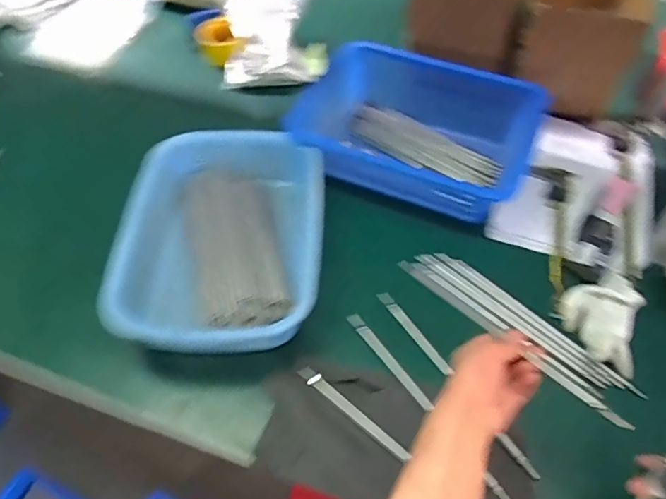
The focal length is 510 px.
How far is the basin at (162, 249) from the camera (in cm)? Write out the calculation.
Edge pixels: (109, 250), (322, 250)
Physical size ≈ 29.1 cm
Size in the image = 322 − 109 = 213 px
Depth = focal length × physical size / size in the image = 510 × 29.1 / 213 = 69.7 cm
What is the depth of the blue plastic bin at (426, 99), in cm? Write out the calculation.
Edge pixels: (300, 93), (528, 170)
Physical size ≈ 39.1 cm
Size in the image = √((528 − 300)² + (170 − 93)²) = 241 px
Depth = focal length × physical size / size in the image = 510 × 39.1 / 241 = 82.7 cm
